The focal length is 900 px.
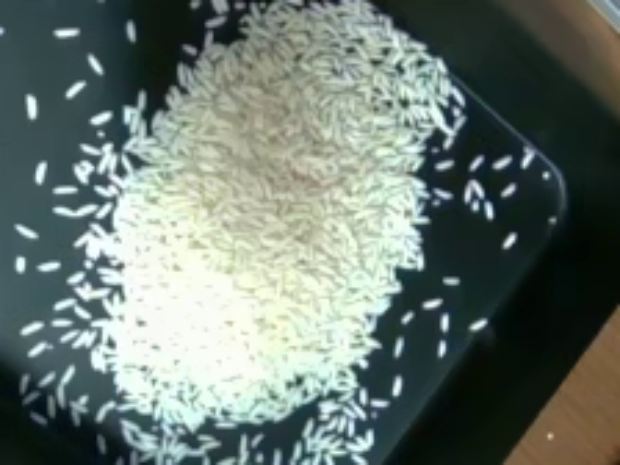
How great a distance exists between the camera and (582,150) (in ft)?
0.972

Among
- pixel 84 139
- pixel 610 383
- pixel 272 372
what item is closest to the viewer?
pixel 84 139

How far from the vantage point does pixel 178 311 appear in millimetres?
276

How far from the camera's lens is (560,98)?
0.284 meters

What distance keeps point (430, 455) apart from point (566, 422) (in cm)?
5.8

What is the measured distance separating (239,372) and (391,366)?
52 millimetres

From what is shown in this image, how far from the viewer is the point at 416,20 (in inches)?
11.27

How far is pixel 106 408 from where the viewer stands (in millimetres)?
273

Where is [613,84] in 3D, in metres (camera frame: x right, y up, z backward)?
(0.102, 0.050, -0.316)

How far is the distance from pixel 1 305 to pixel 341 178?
11.2 cm

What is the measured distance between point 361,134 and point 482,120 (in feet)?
0.139

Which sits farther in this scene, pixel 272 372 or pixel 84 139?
pixel 272 372

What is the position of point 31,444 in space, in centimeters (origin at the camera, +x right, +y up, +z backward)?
(-8.4, -6.4, -26.2)

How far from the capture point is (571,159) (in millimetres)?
304

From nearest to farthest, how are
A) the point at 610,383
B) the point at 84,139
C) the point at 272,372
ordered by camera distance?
the point at 84,139
the point at 272,372
the point at 610,383

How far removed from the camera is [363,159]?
11.39 inches

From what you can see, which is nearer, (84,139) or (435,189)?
(84,139)

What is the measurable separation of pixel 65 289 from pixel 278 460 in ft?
0.292

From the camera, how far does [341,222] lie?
11.37 inches

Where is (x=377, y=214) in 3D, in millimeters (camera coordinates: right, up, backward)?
(21, 5, -292)

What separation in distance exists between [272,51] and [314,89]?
0.018m

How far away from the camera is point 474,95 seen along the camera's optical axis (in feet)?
0.980
